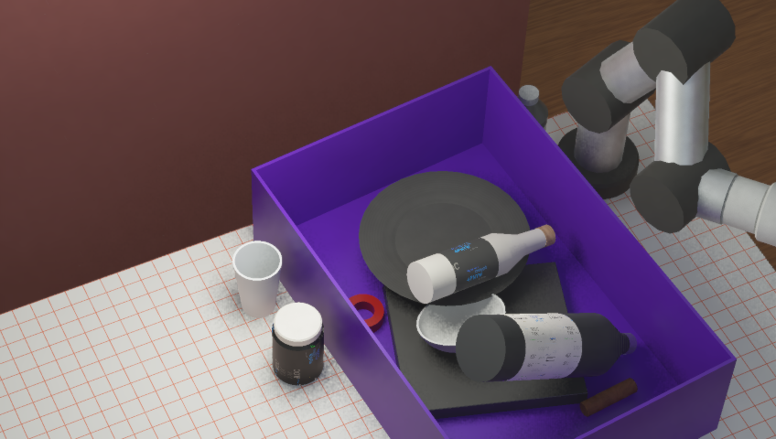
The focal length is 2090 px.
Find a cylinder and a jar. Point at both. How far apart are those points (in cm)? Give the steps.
Cylinder: pixel (608, 397), depth ≈ 289.1 cm
Jar: pixel (297, 344), depth ≈ 283.6 cm
Difference in the image plane ≈ 43.3 cm
Depth difference = 289.1 − 283.6 = 5.5 cm
Straight-line distance = √(difference in the image plane² + depth difference²) = √(43.3² + 5.5²) = 43.6 cm
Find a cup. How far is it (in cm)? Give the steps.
Pixel: (257, 277)
Opposite edges: (257, 241), (257, 317)
Apparent size = 317 − 241 = 76 px
Physical size ≈ 11.2 cm
Depth = focal length × physical size / apparent size = 2090 × 11.2 / 76 = 308.0 cm
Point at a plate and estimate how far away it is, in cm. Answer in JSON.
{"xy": [436, 227], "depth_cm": 302.3}
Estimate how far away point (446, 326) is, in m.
2.95
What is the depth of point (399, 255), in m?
2.99
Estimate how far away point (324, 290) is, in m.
2.86
